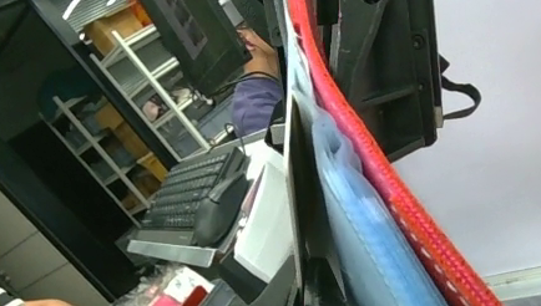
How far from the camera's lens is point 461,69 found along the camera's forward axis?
64.2cm

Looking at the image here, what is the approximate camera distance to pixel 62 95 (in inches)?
187.17

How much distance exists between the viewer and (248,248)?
51.0cm

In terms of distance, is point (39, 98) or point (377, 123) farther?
point (39, 98)

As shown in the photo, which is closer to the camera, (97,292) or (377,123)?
(377,123)

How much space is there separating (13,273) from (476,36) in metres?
4.285

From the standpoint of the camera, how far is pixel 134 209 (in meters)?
5.135

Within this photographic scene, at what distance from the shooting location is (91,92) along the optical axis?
473.7 cm

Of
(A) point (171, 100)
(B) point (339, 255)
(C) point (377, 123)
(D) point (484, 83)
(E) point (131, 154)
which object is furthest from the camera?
(E) point (131, 154)

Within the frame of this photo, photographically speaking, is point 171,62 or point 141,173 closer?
point 171,62

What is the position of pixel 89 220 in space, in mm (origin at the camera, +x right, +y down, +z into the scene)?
(-1472, 568, 4560)

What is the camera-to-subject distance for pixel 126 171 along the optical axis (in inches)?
197.78

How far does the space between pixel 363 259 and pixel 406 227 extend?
0.036 ft

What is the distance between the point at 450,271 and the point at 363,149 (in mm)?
30

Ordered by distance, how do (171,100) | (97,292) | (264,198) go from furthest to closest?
(171,100) > (97,292) > (264,198)

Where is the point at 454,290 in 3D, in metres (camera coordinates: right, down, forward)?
(0.035, 0.026, 0.097)

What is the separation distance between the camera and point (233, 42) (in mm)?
600

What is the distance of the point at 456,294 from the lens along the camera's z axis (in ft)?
0.318

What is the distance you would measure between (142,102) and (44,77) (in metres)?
0.866

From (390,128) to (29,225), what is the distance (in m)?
4.235

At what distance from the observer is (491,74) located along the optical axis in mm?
623

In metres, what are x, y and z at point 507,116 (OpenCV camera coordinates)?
(0.294, -0.046, 0.641)

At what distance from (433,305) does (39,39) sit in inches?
197.63
